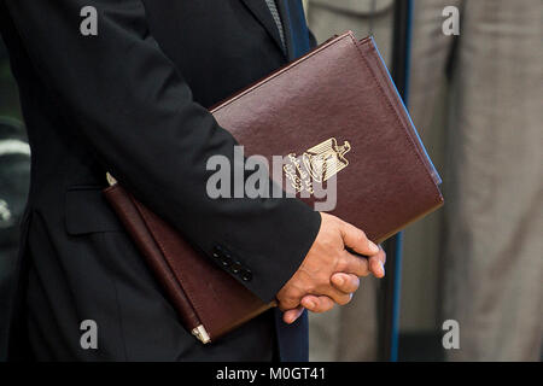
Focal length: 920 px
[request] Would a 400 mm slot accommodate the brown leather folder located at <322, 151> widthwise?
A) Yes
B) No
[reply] A
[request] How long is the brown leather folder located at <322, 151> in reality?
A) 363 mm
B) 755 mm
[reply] A
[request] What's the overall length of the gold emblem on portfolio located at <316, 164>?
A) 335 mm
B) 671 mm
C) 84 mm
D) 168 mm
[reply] C
